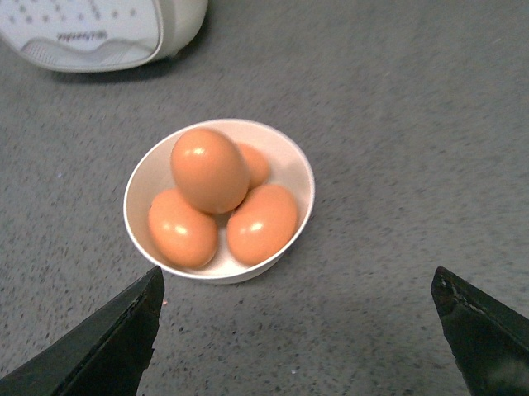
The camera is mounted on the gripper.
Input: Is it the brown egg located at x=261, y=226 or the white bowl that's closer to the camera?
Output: brown egg
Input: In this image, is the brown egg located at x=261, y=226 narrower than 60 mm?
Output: yes
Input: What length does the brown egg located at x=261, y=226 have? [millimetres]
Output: 53
